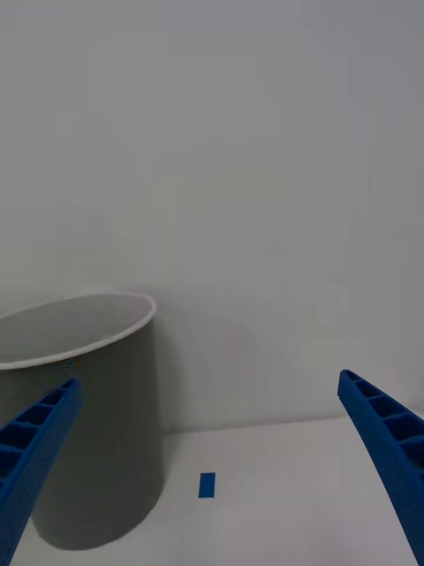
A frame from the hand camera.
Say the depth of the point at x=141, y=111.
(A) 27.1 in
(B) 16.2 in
(B) 16.2 in
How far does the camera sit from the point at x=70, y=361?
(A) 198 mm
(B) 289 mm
(B) 289 mm
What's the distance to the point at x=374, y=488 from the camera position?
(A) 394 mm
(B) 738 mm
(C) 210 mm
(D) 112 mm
(A) 394 mm
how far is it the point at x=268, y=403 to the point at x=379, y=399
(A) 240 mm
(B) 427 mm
(B) 427 mm
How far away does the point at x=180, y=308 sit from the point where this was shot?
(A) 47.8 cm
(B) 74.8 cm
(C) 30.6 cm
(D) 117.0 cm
(A) 47.8 cm
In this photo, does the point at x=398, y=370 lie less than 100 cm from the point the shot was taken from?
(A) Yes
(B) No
(A) Yes
